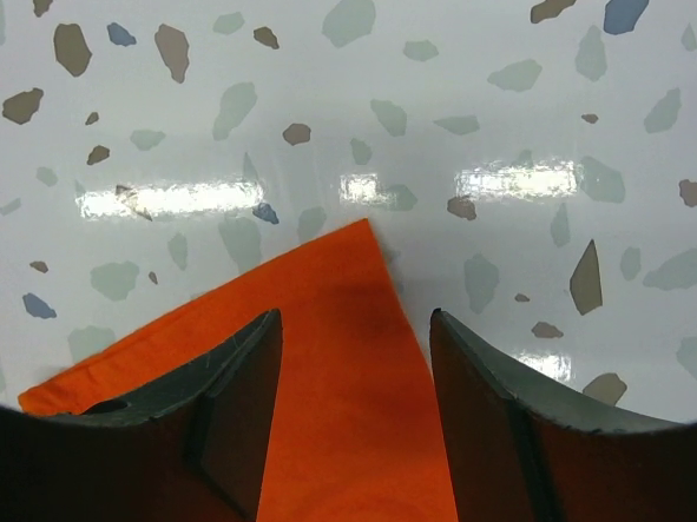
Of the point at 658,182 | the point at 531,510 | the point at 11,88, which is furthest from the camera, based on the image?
the point at 11,88

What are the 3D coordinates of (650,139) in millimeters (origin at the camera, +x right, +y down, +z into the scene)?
(104, -42, 156)

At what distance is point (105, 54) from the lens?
0.577 ft

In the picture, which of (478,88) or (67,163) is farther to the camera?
(67,163)

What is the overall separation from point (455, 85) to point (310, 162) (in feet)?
0.19

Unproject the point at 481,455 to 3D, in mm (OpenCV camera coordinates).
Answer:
(26, 38, 88)

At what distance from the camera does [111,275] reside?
19.0 centimetres

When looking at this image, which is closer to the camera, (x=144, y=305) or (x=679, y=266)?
(x=679, y=266)

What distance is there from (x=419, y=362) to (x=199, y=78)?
0.443ft

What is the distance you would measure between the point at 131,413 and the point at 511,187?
0.14 metres

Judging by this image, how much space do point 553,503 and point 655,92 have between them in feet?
0.49

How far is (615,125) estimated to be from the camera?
157 mm

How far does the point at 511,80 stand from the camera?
159mm

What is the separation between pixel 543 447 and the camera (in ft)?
0.19

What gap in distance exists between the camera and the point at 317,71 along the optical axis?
0.17 meters

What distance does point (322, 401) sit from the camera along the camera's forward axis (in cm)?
18.7

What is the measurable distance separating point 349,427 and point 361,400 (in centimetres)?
1.3

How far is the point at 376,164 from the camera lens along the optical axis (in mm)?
169

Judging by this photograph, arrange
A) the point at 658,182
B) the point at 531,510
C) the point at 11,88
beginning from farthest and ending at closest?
the point at 11,88, the point at 658,182, the point at 531,510

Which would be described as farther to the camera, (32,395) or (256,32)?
(32,395)

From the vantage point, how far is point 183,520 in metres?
0.07

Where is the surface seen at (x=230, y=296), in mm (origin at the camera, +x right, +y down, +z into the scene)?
(-47, 14, 185)

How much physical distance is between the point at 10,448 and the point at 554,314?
16.7 centimetres
